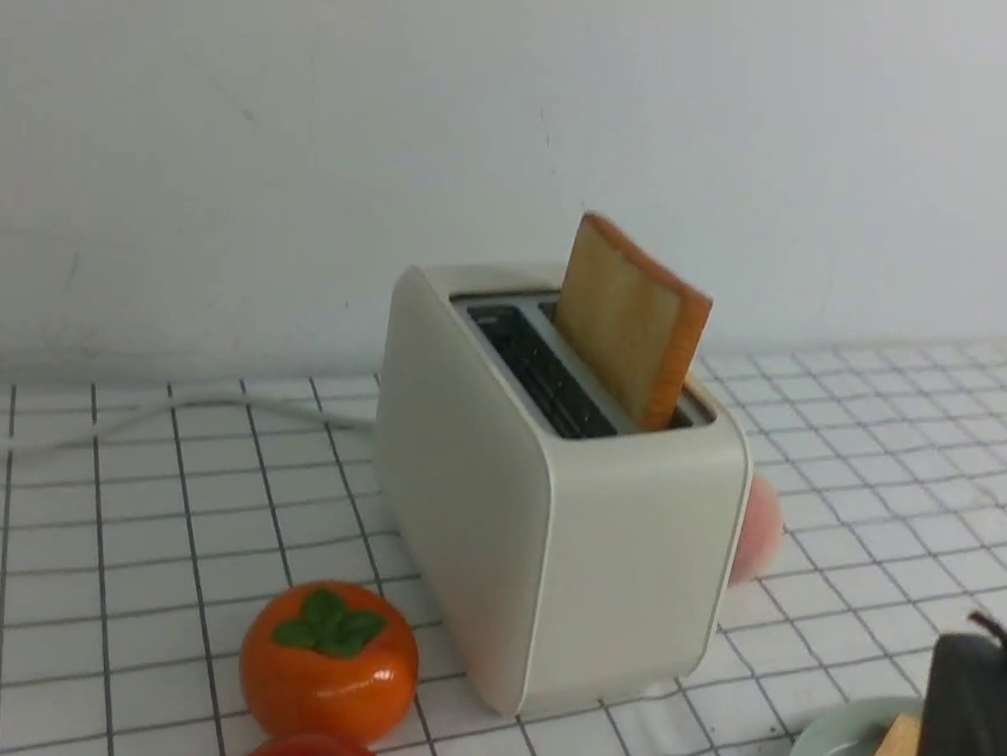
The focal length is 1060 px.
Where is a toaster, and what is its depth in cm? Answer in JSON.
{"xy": [557, 542], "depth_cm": 47.0}
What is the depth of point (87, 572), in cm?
58.1
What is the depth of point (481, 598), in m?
0.524
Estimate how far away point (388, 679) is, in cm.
49.5
